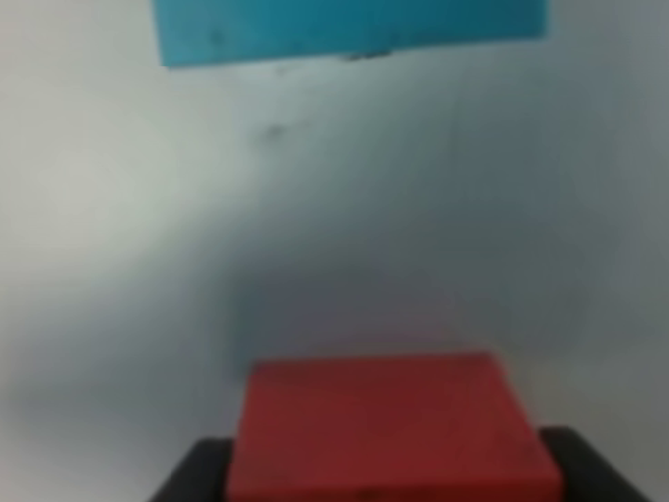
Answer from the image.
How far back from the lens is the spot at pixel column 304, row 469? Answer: Approx. 4.2 inches
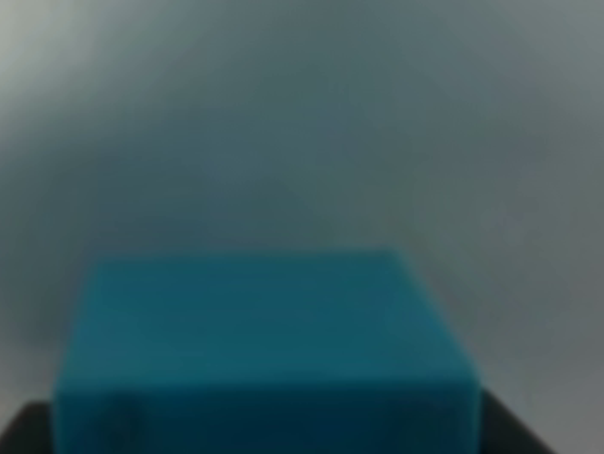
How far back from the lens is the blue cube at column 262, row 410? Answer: Approx. 4.1 inches
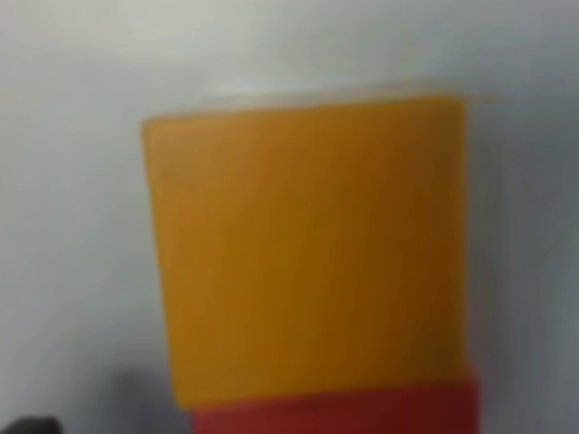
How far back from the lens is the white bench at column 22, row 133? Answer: Approx. 5.4 inches
